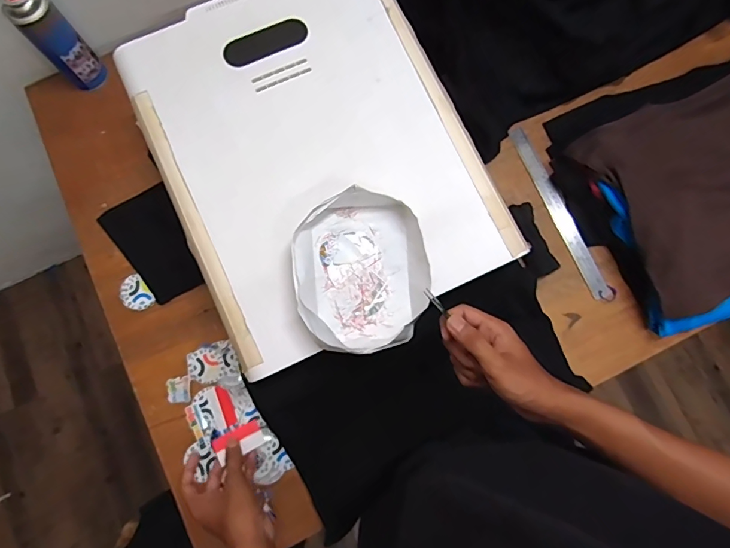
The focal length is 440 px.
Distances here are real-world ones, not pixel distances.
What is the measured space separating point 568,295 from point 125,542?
0.975m

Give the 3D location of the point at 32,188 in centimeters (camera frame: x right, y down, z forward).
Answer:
(-132.3, -33.9, 176.6)

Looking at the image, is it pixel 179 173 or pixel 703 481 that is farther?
pixel 179 173

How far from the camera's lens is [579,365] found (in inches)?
28.23

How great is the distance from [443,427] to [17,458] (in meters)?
1.474

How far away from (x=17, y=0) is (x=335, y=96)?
48.1 cm

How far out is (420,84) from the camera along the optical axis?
615 mm

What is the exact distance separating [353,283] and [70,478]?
1.375 metres

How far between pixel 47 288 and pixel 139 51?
4.133 ft

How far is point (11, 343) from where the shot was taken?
1496 mm

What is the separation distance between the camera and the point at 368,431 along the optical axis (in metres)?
0.713

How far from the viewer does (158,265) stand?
28.54 inches

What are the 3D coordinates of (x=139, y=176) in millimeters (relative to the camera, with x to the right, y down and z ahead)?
(-413, -178, 812)

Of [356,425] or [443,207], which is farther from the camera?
[356,425]

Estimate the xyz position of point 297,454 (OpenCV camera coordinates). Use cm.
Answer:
(-10.2, 27.6, 67.7)

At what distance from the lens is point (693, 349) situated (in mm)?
1459

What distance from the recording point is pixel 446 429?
708mm

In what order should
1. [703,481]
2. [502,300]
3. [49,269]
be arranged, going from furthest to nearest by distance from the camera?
[49,269] → [502,300] → [703,481]

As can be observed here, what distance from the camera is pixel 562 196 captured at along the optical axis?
766mm

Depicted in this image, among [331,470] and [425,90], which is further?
[331,470]

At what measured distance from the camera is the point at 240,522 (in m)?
0.508

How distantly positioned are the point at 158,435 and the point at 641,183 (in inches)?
32.91

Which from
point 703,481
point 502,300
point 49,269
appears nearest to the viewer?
point 703,481
